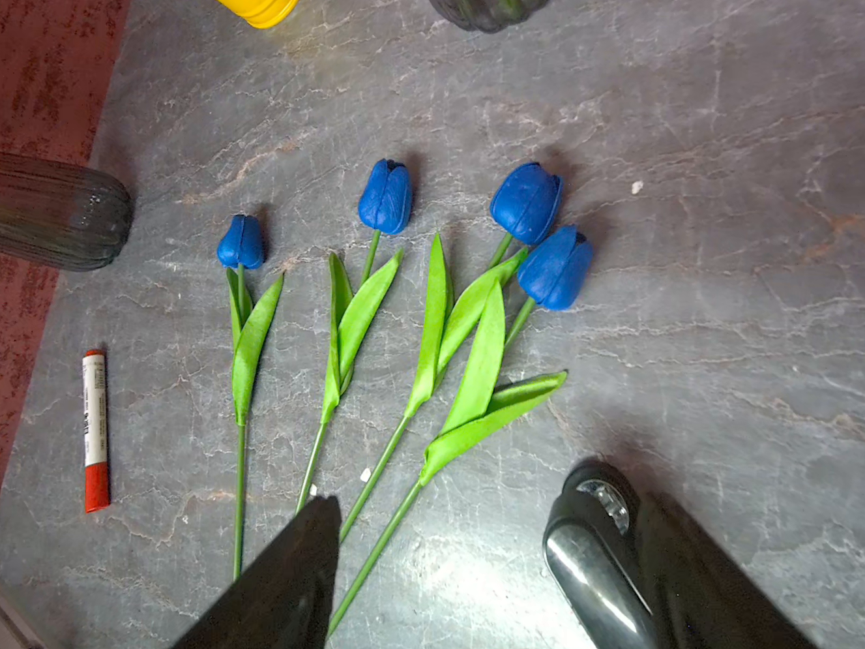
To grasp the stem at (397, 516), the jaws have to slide left.
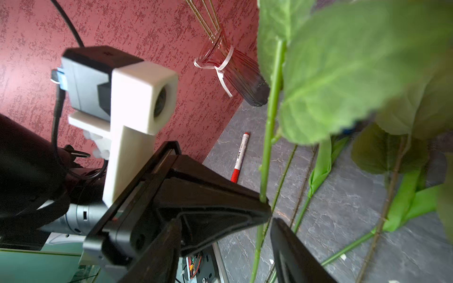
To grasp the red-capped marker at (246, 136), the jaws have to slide right.
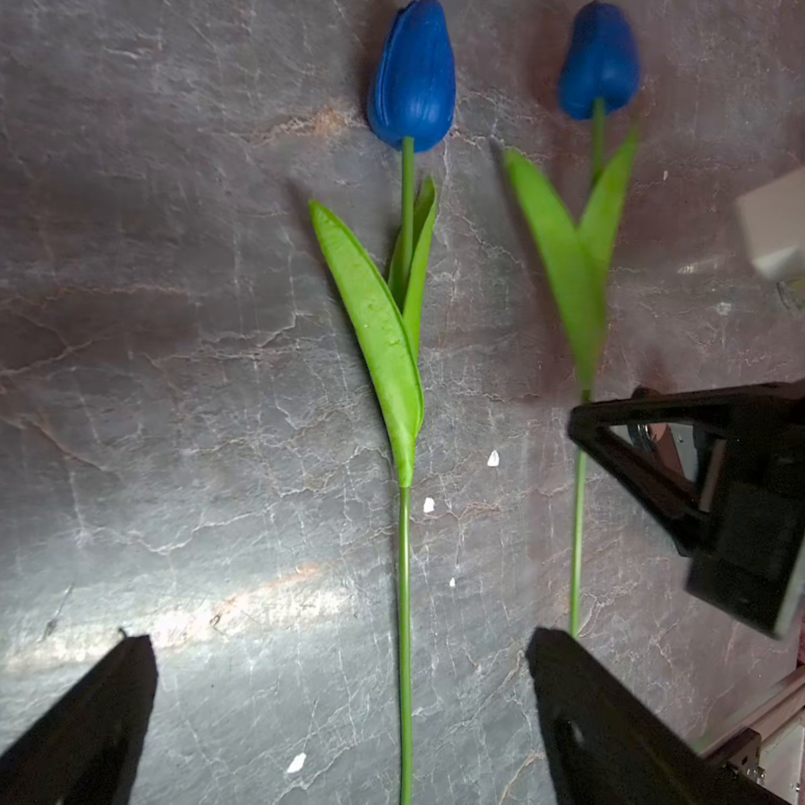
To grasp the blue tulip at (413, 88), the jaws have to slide right.
